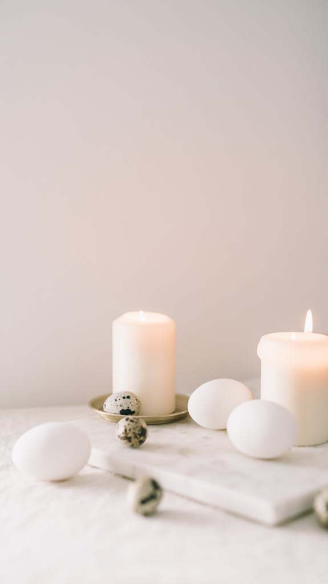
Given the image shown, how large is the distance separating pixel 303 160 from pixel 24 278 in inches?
24.2

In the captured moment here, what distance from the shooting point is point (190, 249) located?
1.07 metres

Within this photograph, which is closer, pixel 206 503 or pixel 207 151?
pixel 206 503

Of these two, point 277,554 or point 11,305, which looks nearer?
point 277,554

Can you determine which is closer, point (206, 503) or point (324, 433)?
point (206, 503)

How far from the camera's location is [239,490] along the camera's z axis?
1.75ft

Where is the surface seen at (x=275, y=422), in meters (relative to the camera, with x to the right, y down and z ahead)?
(0.12, 0.14, 0.60)

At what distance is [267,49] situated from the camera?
1.10 metres

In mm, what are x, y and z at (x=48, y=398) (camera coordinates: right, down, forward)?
(-211, 195, 1011)

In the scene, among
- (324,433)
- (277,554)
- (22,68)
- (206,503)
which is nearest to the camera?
(277,554)

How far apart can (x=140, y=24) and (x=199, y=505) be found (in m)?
0.85

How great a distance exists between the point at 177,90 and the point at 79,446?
2.34 feet

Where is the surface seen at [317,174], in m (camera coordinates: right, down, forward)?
(0.32, -0.25, 1.16)

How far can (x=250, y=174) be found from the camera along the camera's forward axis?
3.63 ft

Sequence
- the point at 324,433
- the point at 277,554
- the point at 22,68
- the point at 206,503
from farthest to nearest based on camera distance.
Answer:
the point at 22,68
the point at 324,433
the point at 206,503
the point at 277,554

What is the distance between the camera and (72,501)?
0.57m

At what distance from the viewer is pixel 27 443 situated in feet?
1.97

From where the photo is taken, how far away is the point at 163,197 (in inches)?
41.3

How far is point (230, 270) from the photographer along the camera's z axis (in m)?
1.10

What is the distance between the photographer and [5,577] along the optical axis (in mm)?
435

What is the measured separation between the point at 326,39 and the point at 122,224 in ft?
1.96

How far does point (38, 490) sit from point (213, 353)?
0.56 meters

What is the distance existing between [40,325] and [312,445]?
52 centimetres
